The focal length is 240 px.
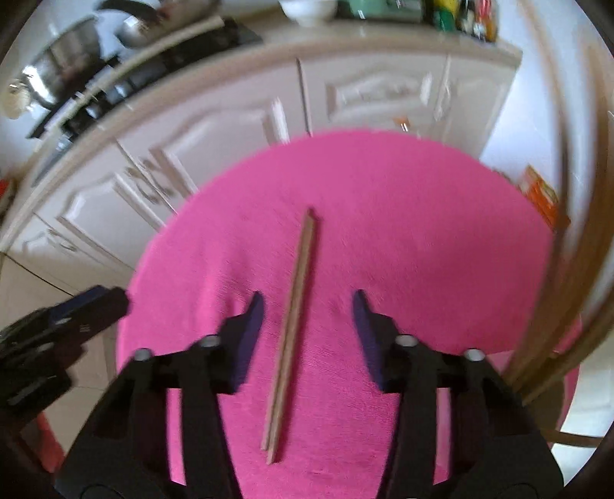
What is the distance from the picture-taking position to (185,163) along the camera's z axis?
1.550ft

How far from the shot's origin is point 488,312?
178mm

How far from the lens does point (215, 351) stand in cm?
7.5

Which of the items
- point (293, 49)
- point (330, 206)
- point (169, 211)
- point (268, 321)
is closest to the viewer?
point (268, 321)

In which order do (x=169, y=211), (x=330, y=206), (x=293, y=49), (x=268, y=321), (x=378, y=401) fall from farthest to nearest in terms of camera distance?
(x=169, y=211)
(x=293, y=49)
(x=330, y=206)
(x=268, y=321)
(x=378, y=401)

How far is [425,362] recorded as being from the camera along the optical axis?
69 millimetres

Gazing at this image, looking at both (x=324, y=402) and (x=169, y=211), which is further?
(x=169, y=211)

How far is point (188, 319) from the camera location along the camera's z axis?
0.208 m

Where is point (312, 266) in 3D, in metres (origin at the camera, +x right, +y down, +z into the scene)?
(0.005, 0.028, 0.225)

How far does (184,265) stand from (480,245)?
0.333m

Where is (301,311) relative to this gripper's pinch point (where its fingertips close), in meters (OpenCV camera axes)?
(-0.007, 0.030, 0.075)

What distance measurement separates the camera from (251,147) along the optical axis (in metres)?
0.508

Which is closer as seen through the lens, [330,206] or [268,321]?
[268,321]

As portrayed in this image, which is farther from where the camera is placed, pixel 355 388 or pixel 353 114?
pixel 353 114

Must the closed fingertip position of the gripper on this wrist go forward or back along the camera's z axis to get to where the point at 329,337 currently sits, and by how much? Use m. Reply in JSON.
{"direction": "forward", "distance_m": 0.061}

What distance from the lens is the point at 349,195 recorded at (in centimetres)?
26.1

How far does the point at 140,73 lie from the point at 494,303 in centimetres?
79.4

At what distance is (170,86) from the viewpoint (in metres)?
0.335

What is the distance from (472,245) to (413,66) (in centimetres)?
47.1

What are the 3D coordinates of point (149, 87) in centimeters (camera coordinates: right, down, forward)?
(-36.3, -34.1, 36.8)

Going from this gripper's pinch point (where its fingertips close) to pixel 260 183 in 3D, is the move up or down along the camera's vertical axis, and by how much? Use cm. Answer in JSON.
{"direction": "up", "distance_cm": 10.2}

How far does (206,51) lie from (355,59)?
14.68 inches

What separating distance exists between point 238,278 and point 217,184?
0.458 ft

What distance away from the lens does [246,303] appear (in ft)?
0.690

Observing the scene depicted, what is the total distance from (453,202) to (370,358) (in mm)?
235

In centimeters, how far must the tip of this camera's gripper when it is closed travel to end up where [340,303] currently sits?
8.4

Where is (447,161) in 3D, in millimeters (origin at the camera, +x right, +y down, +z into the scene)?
(193, -104, 277)
